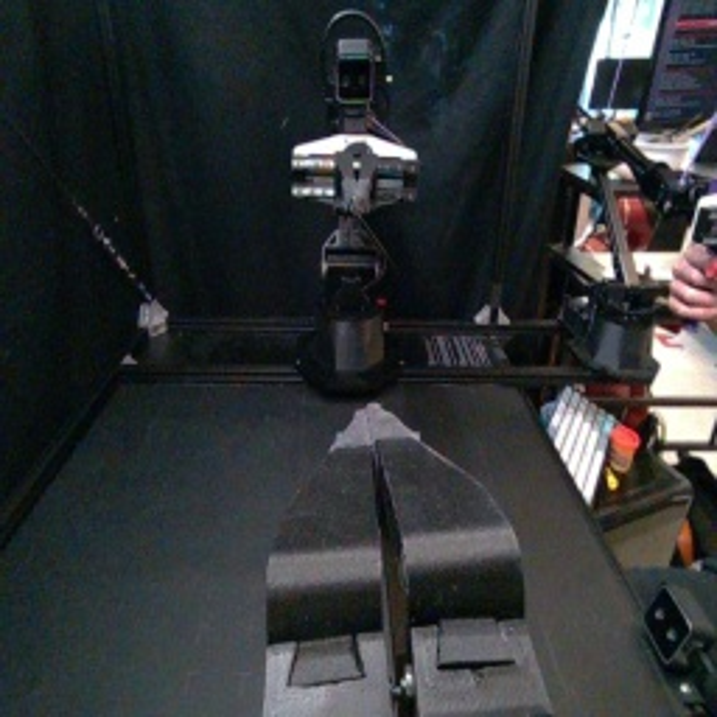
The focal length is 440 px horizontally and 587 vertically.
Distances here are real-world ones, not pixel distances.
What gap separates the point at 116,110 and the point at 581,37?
1.01 metres

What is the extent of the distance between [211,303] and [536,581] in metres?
0.93

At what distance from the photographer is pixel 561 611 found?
0.48 meters

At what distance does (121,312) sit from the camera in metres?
0.98

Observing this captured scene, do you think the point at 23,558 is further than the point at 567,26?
No

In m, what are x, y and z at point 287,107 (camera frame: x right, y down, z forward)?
(-0.163, -0.442, 1.006)

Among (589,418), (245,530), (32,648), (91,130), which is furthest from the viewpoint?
(589,418)

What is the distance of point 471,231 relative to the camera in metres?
1.10

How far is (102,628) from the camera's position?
1.530ft

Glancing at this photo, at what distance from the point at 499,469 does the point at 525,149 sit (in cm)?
67.4

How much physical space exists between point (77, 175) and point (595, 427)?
1.19 meters

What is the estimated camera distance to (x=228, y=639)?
0.46 meters

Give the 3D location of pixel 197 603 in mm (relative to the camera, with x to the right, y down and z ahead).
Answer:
(-181, 203, 491)

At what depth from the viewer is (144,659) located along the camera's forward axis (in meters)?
0.44

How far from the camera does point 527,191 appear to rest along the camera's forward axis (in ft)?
3.52

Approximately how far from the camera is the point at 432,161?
1.03 metres

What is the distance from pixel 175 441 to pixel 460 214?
75.5 centimetres

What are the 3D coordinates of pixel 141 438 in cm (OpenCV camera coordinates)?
(-34.9, 9.0, 70.4)

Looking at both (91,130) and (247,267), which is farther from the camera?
(247,267)

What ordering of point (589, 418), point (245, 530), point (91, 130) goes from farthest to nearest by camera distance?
point (589, 418)
point (91, 130)
point (245, 530)

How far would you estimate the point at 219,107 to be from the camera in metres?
1.00

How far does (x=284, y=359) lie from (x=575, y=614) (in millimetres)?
645

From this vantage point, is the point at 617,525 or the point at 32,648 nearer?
the point at 32,648
